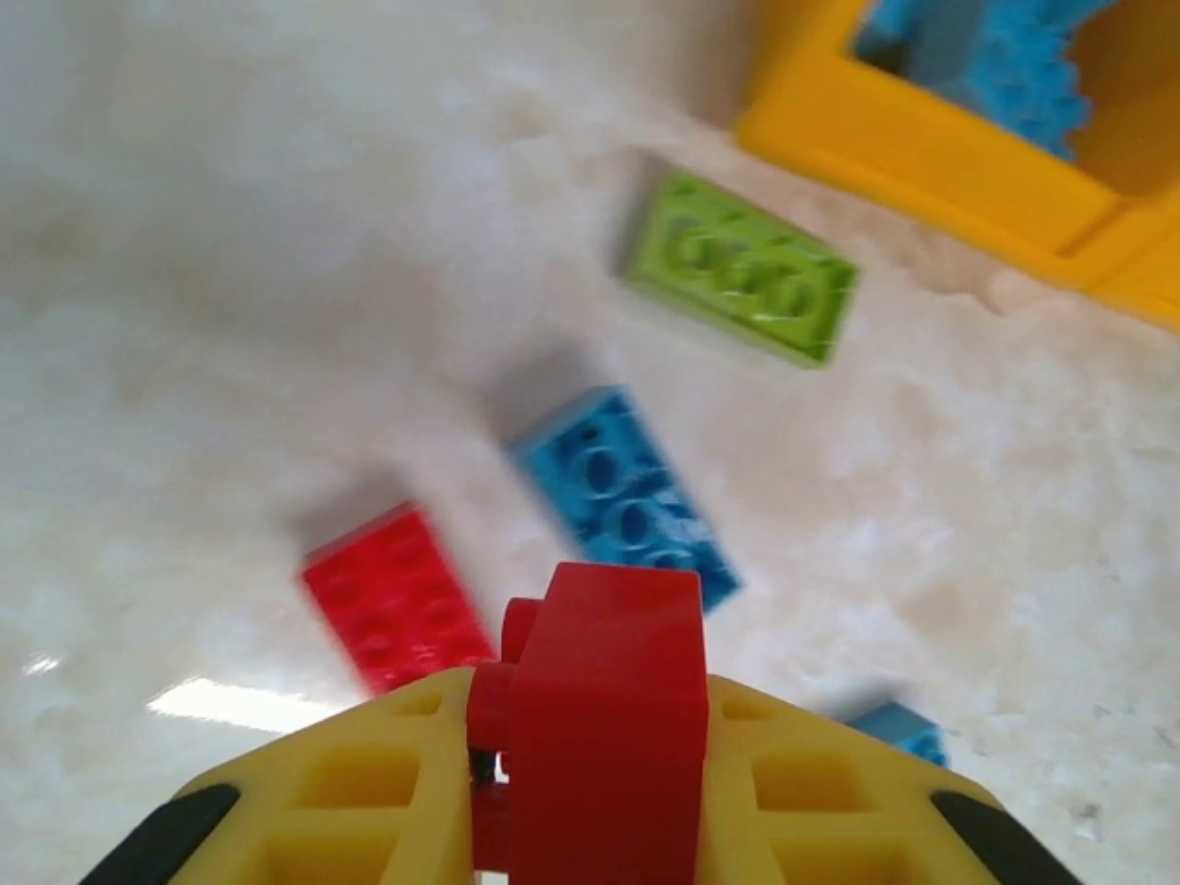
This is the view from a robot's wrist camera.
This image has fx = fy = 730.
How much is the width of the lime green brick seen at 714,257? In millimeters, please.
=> Just about 33 mm.
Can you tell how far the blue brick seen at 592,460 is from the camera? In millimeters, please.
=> I'd say 180 mm.
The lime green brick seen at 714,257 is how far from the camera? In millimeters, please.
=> It's roughly 197 mm from the lens.
